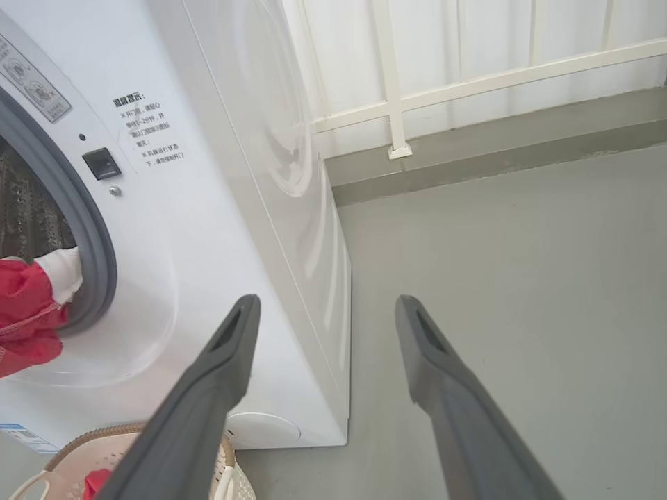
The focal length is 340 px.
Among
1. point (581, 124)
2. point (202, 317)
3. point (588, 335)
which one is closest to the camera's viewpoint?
point (202, 317)

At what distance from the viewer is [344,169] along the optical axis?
1235 millimetres

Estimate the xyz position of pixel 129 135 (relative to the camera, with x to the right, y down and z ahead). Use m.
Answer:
(-0.141, -0.080, 0.233)

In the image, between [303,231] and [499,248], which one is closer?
[303,231]

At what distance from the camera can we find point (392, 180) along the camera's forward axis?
3.690 ft

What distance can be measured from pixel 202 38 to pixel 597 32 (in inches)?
49.34

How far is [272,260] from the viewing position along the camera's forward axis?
317 mm

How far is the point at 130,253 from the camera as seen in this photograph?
315 mm

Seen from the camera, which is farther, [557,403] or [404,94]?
[404,94]

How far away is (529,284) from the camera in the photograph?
0.693 metres

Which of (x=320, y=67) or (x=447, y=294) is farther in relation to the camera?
(x=320, y=67)

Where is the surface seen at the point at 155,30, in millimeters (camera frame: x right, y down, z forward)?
(-105, -130, 203)

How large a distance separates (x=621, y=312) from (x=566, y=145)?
63.4cm

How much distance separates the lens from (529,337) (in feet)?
1.945

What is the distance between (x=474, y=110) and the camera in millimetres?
1232

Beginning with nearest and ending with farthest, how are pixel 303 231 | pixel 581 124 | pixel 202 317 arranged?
pixel 202 317 → pixel 303 231 → pixel 581 124

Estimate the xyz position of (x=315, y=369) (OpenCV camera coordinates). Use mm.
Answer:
(-22, 139, 388)

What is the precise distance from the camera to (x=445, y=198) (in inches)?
41.67

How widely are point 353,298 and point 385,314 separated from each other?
95mm

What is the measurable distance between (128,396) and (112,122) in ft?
1.194

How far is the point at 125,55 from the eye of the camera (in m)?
0.207

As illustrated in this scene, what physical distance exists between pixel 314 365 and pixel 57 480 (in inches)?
16.40

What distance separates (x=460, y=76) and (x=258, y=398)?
3.662 ft
